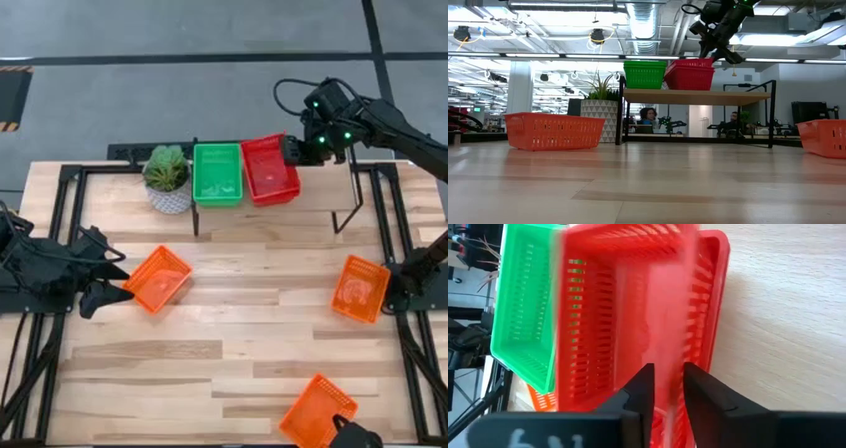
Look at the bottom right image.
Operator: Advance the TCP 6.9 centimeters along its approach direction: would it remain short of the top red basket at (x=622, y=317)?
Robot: yes
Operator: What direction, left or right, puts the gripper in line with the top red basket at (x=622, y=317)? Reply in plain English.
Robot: Easy: left.
